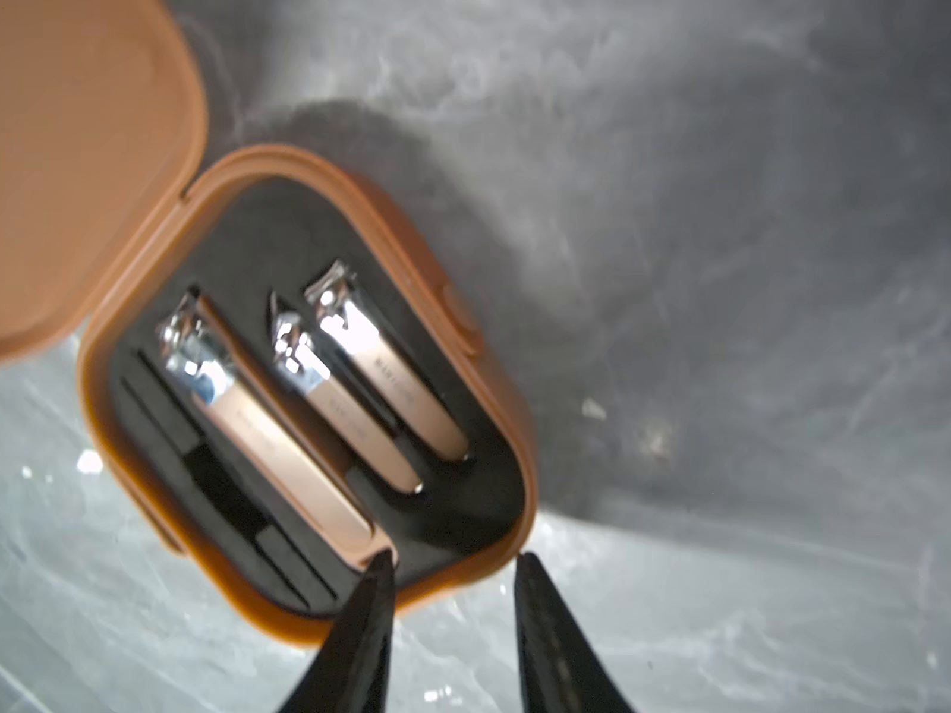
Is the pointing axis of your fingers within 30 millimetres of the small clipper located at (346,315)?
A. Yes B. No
B.
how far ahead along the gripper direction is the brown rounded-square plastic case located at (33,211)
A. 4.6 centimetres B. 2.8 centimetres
B.
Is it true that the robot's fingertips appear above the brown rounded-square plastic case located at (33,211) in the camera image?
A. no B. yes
A.
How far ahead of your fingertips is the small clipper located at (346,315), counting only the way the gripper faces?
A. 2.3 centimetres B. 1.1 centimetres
A.
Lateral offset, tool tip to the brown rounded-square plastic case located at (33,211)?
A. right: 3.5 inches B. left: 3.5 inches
B.
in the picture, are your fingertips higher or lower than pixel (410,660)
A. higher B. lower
A.
